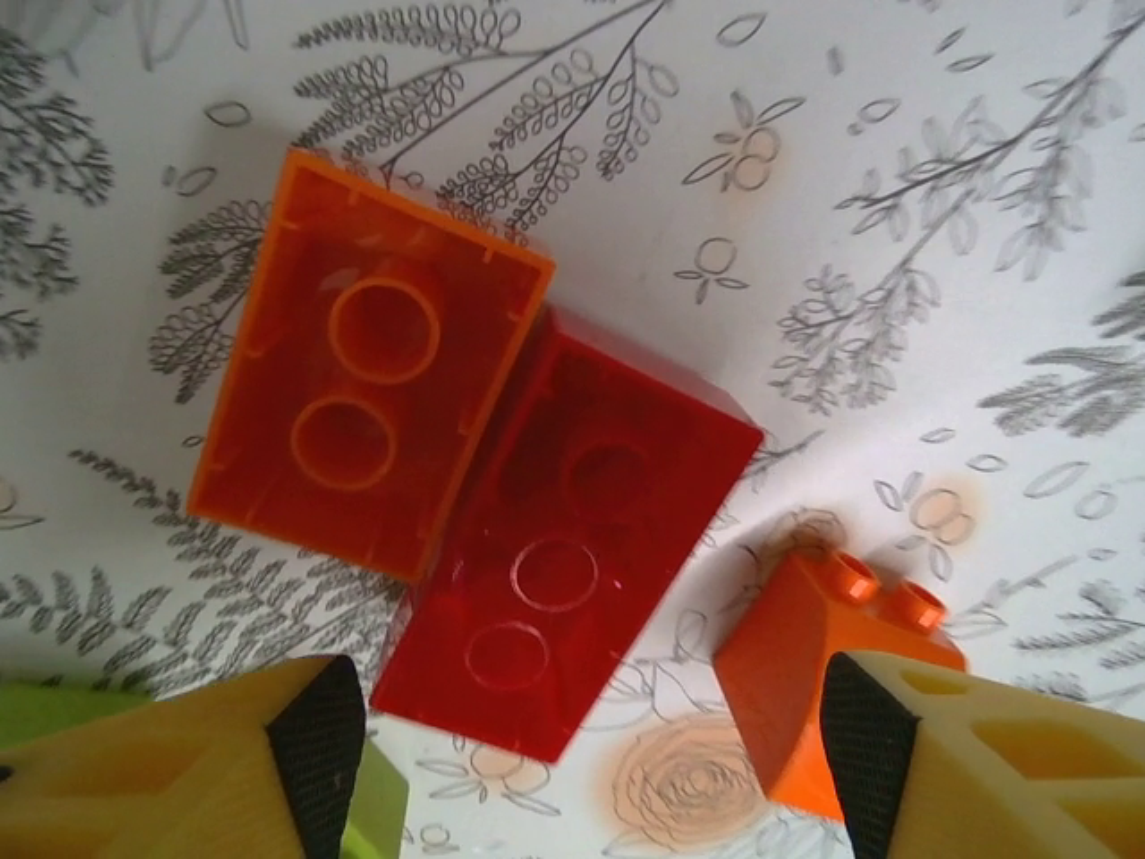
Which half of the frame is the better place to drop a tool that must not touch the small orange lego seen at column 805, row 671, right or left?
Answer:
left
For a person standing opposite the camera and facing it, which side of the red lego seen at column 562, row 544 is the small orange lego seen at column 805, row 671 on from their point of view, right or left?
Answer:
left
